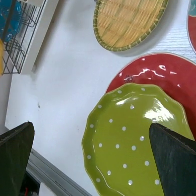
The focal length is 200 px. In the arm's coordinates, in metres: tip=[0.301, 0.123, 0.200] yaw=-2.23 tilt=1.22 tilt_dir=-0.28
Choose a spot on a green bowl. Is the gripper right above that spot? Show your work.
Green bowl: pixel (132, 155)
Going straight down, the gripper lands at: (191, 132)
Offset right in the picture ≈ -0.080 m
Offset up in the picture ≈ -0.034 m
Picture right, in the arm's axes = (cos(yaw), sin(yaw)) = (cos(-2.23), sin(-2.23)) = (-0.612, -0.790)
Picture up, in the arm's axes = (-sin(yaw), cos(yaw)) = (0.790, -0.612)
Move = offset right × picture right + offset up × picture up = -0.080 × (-0.612, -0.790) + (-0.034) × (0.790, -0.612) = (0.022, 0.084) m
Target = tip + move = (0.301, 0.123) + (0.022, 0.084) = (0.323, 0.207) m
Distance to move = √(0.022² + 0.084²) = 0.087 m
Lined up (within 0.02 m)? 0.087 ≥ 0.02, so no
